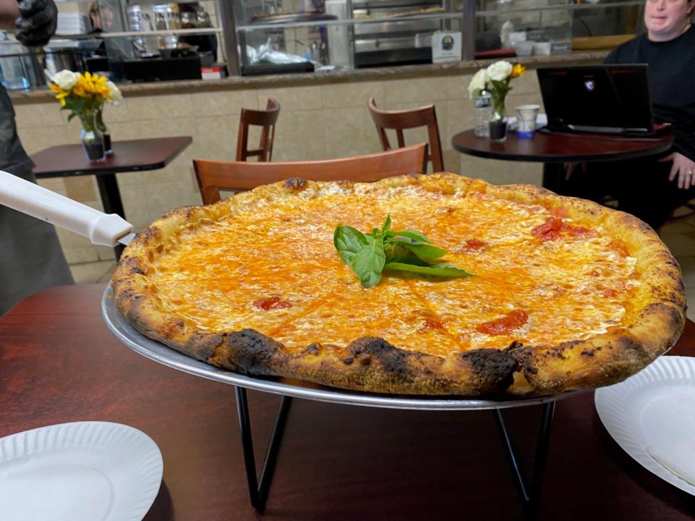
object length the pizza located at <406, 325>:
0.507m
